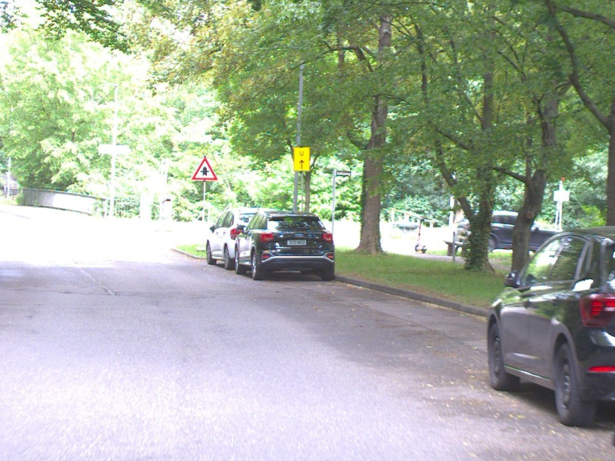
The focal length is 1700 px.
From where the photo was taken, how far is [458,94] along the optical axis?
125 ft

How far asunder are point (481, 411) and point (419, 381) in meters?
2.38

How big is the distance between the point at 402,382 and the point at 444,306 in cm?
1196

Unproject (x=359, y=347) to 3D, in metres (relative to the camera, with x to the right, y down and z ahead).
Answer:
(0.60, 1.33, 19.49)

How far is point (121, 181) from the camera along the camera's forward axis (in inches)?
3126

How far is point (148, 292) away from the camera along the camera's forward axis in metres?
31.7

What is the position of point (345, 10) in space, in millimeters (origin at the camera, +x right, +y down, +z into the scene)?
(708, -4025, 31250)

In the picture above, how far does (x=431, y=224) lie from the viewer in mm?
70339

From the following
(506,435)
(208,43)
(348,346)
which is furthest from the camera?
(208,43)

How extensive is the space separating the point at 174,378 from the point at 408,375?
2.23 metres

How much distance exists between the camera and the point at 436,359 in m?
18.0

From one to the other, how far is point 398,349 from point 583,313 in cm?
721

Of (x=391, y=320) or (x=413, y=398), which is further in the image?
(x=391, y=320)

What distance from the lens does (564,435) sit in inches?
466

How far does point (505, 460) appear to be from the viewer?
420 inches

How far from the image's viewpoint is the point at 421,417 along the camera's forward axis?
42.2 ft

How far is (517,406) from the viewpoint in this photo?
45.1 ft

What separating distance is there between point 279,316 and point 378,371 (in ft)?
26.1

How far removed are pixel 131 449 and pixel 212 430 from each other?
3.73 feet

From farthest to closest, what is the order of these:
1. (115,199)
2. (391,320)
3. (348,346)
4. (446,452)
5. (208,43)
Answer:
(115,199)
(208,43)
(391,320)
(348,346)
(446,452)

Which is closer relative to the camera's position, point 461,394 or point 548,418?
point 548,418

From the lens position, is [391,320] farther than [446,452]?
Yes

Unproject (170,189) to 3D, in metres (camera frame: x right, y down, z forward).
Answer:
(-6.25, -1.87, 77.42)
